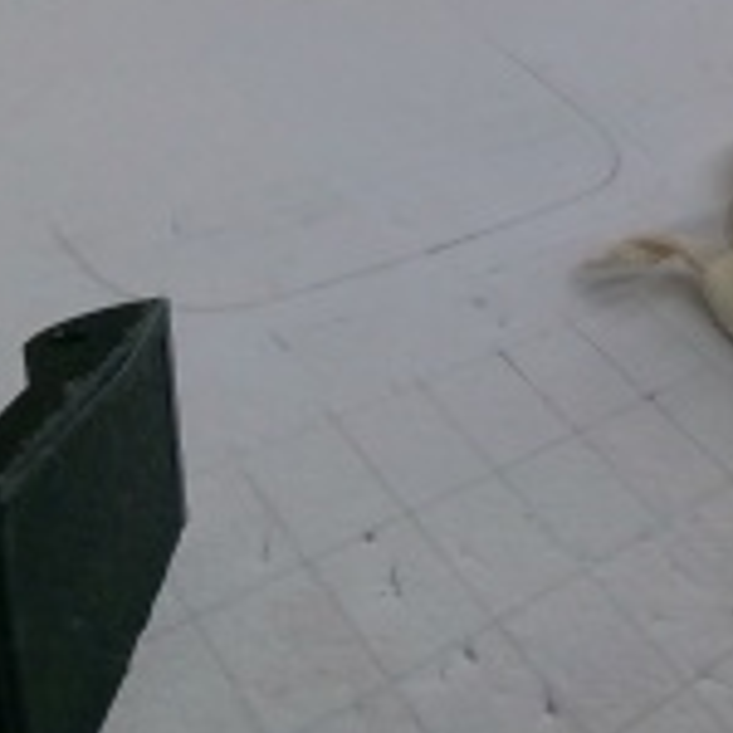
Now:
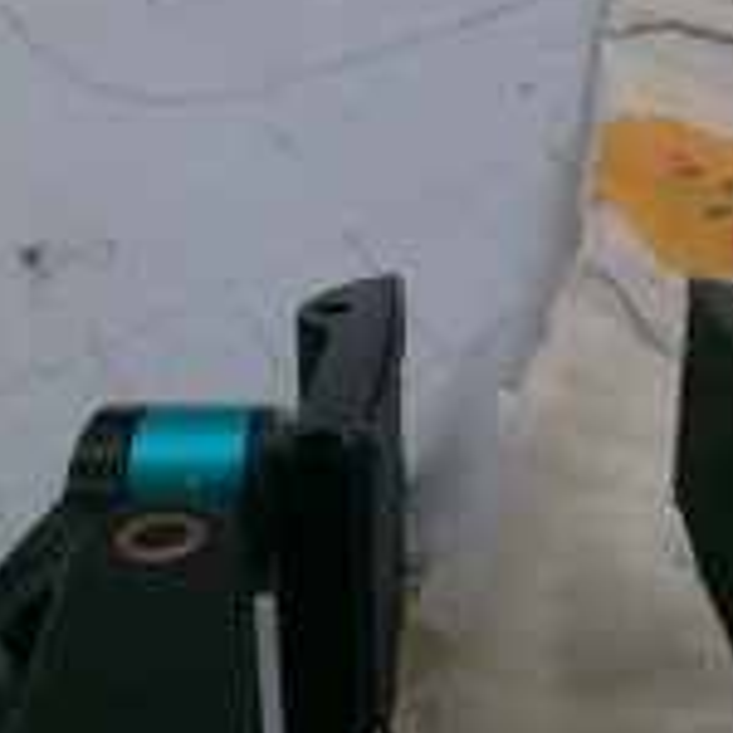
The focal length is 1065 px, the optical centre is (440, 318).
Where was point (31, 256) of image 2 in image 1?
hidden
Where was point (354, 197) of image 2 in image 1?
[337, 387]
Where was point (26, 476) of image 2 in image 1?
hidden
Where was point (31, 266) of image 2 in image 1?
hidden
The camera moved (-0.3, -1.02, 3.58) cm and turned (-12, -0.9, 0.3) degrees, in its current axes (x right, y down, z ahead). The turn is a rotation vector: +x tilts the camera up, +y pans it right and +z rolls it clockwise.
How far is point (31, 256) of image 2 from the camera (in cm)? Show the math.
Same point in image 1: hidden, so can't triangulate
Estimated depth ≈ 14.6 cm
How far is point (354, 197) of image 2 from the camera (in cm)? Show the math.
Same point in image 1: (337, 387)
Lens distortion: small
Corrected for the turn = (337, 387) rotated by (12, 0.9, -0.3) degrees = (353, 163)
Shift in y = 163 − 197 = -34 px
Pixels from centre = 163 − 318 = -155 px
Depth = (focal length × move down − pixels from centre × move ahead) ÷ shift = (1065 × (-1.02) − (-155) × 3.58) ÷ (-34) = (-1086.3 − (-554.9)) ÷ (-34) = -531.4 ÷ (-34) = 15.6 cm
